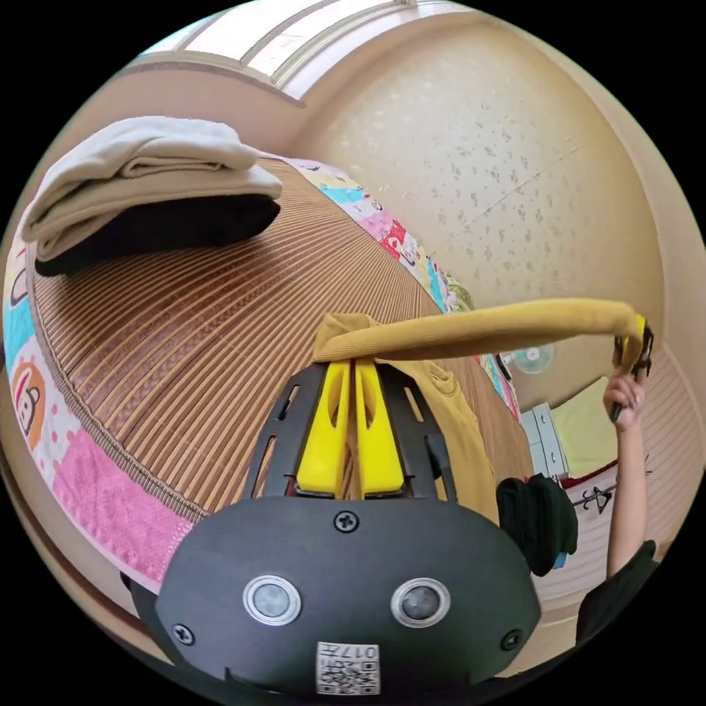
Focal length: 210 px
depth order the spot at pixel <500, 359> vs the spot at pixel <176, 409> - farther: The spot at pixel <500, 359>.
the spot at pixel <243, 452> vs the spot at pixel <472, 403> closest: The spot at pixel <243, 452>.
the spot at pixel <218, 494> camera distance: 13.1 cm.
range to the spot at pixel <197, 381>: 16.6 cm.
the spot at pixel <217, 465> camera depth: 14.3 cm.
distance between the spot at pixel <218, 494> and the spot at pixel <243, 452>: 4.5 cm.
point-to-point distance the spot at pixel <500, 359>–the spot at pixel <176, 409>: 200.6 cm.
